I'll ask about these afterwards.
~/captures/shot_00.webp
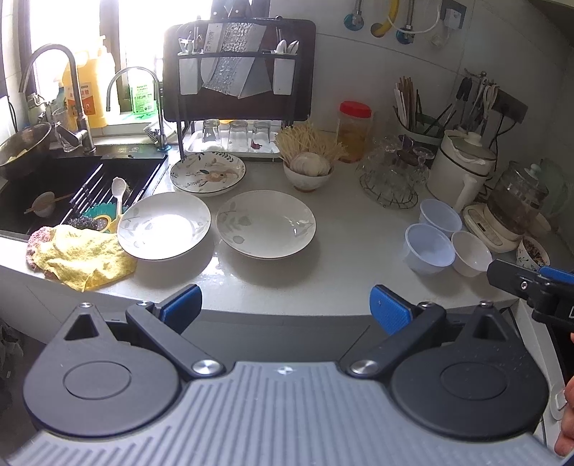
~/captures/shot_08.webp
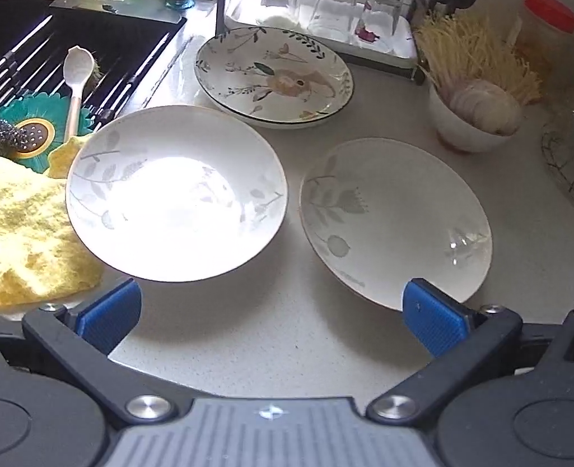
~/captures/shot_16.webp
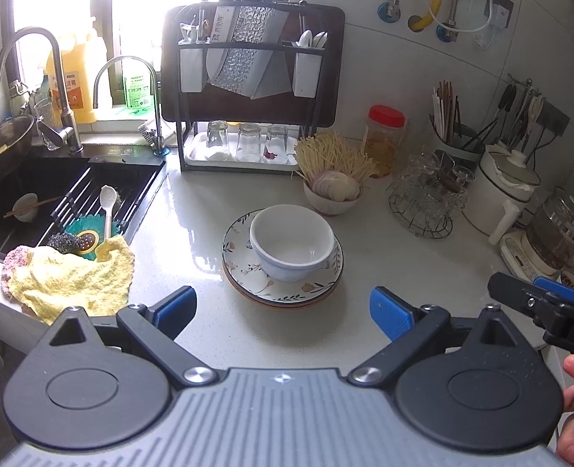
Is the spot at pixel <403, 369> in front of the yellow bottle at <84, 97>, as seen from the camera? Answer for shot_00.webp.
Yes
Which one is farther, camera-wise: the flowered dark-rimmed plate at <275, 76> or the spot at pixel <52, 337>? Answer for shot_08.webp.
The flowered dark-rimmed plate at <275, 76>
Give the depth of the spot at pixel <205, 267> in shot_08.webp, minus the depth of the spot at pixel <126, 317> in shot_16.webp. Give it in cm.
22.6cm
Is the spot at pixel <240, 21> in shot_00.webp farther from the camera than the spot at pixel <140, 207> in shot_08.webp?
Yes
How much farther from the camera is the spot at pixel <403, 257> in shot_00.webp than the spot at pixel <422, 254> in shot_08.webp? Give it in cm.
14.1cm
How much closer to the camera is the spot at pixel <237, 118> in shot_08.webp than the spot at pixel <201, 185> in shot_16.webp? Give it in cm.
19.3cm
